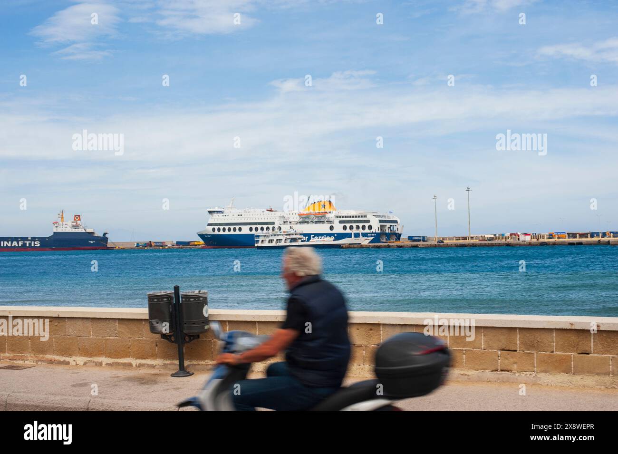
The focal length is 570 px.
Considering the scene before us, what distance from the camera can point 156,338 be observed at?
671cm

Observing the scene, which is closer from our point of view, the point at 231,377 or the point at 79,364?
the point at 231,377

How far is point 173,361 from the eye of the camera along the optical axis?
6660 mm

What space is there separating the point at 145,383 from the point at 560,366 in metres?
4.18

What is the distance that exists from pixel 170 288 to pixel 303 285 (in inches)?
1436

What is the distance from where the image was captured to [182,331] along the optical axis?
643 cm

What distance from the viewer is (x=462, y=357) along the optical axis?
580 cm

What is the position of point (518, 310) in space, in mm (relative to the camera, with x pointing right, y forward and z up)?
(8211, 22391, -3273)

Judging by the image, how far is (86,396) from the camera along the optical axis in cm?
548

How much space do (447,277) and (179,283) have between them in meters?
19.2

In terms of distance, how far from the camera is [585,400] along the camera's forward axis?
5.00 meters

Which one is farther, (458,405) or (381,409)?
(458,405)

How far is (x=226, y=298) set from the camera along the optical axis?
28.4 metres

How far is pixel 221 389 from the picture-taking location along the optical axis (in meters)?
3.08

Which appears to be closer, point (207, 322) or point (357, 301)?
point (207, 322)

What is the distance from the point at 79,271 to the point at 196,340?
58212 millimetres

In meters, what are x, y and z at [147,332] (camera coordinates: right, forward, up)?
(-1.91, 6.76, -1.24)

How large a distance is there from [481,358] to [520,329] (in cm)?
48

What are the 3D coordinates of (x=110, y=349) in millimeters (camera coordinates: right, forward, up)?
(-2395, 6891, -1471)

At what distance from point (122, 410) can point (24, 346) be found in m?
2.84

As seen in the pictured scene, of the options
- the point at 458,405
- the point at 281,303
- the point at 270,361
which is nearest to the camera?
the point at 458,405

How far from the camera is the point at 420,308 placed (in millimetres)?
23000

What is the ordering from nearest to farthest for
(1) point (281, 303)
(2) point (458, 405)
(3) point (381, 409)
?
(3) point (381, 409)
(2) point (458, 405)
(1) point (281, 303)
